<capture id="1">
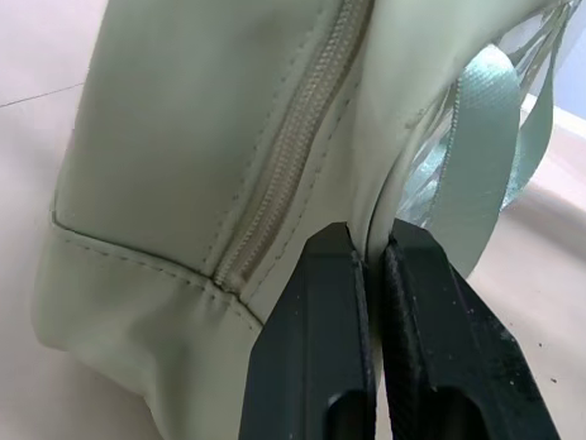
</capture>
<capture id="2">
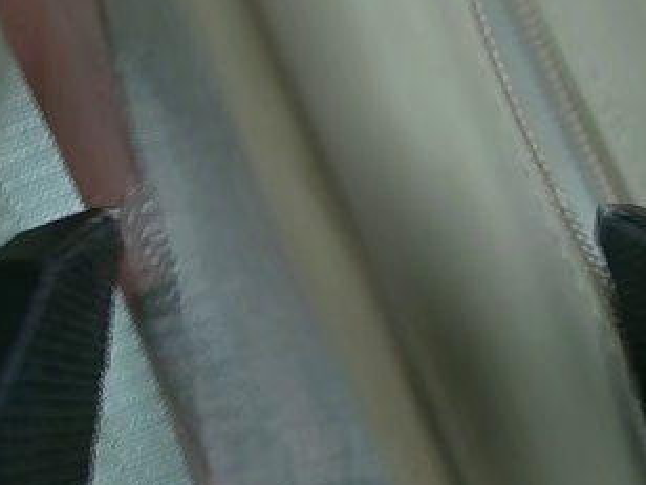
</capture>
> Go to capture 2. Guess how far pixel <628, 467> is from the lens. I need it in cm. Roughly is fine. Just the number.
9
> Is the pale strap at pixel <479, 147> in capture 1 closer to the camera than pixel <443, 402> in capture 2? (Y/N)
N
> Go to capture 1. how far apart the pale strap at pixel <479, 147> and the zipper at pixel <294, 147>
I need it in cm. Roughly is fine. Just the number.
5
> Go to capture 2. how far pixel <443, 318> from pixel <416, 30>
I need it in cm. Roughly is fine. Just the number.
3
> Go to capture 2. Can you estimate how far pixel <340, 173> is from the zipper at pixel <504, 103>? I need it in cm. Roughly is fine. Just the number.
2
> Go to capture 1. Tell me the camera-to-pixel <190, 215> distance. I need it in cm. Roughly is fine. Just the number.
11
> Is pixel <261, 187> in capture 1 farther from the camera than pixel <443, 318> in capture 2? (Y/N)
Y
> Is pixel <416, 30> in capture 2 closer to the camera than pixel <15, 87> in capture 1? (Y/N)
Y
